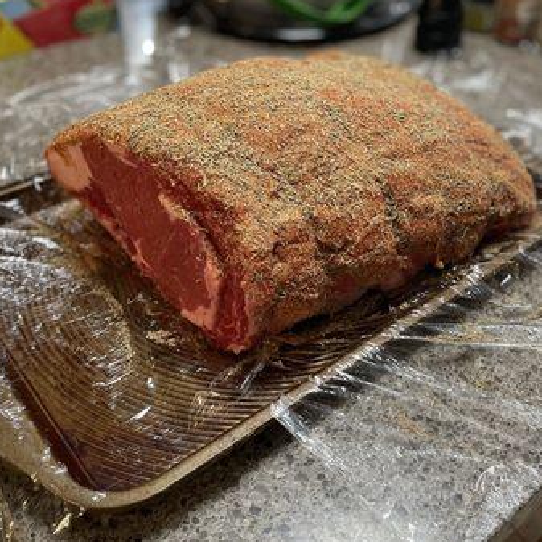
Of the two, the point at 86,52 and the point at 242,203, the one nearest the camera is the point at 242,203.
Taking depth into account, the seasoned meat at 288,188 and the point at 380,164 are seven centimetres apart.
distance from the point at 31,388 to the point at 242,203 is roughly sixteen centimetres
